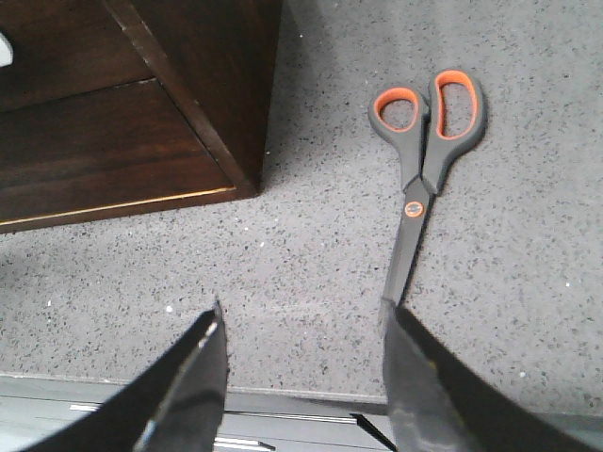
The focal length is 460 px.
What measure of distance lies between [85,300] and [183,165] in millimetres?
123

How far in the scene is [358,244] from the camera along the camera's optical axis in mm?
292

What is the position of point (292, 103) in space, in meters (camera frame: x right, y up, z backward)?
(-0.005, 0.092, -0.382)

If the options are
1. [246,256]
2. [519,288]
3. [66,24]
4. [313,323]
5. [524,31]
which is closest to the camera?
[66,24]

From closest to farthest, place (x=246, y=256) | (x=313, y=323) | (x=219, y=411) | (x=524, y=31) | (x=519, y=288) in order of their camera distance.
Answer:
(x=219, y=411)
(x=519, y=288)
(x=313, y=323)
(x=246, y=256)
(x=524, y=31)

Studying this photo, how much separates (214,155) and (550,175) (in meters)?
0.20

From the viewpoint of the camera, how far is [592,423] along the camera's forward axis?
211 mm

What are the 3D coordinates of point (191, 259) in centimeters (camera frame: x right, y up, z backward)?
(-7.5, -3.1, -32.4)

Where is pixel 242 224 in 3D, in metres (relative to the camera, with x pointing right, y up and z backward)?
(-0.040, -0.007, -0.328)

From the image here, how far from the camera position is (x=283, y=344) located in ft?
0.89

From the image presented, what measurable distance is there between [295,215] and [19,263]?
0.750 feet

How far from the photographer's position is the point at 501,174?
11.34 inches

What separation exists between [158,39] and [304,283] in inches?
6.28

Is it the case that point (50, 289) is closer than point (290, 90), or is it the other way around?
point (50, 289)

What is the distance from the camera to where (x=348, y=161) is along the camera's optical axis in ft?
1.08

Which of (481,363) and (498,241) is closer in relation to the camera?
(481,363)

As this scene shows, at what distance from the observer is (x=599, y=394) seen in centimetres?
21.5

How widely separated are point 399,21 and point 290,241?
0.729 ft

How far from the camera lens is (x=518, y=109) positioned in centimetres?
31.0

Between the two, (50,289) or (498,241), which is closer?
(498,241)

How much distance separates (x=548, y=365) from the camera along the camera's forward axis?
22.7 cm

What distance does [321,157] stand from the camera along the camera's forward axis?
34.0cm

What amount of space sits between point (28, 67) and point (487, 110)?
10.97 inches
